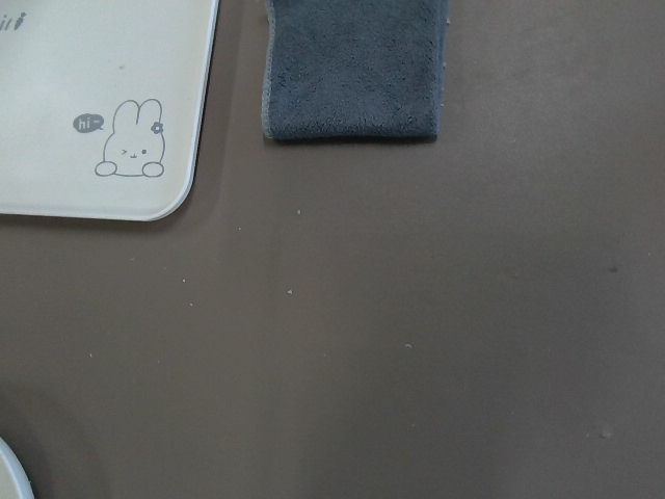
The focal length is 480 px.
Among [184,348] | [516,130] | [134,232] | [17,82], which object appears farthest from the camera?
[17,82]

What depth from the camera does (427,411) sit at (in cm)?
29.5

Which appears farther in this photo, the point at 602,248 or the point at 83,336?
the point at 83,336

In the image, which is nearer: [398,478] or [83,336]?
[398,478]

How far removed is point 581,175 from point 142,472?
0.349 metres

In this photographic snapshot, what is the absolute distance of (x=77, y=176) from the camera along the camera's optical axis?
1.249 feet

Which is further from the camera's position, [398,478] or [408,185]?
[408,185]

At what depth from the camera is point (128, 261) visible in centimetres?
36.0

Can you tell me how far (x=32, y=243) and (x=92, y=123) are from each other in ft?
0.353

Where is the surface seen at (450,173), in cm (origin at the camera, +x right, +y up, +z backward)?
(7.7, 5.0, -31.8)

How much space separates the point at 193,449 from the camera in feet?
1.063

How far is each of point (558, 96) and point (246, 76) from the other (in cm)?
22.1

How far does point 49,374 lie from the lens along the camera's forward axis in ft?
1.174

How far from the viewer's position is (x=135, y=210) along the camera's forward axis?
36.1 centimetres

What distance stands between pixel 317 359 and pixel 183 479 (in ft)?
0.400

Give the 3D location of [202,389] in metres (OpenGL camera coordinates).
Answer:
(-0.090, -0.097, -0.330)

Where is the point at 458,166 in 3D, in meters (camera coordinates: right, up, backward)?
(0.083, 0.054, -0.317)

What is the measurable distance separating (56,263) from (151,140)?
121mm

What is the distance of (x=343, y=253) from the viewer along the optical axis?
32.5 centimetres

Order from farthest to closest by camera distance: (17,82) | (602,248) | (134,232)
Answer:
(17,82) > (134,232) > (602,248)

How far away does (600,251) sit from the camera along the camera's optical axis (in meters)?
0.290

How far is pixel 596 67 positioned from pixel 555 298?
153 mm

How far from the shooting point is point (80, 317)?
1.184 feet
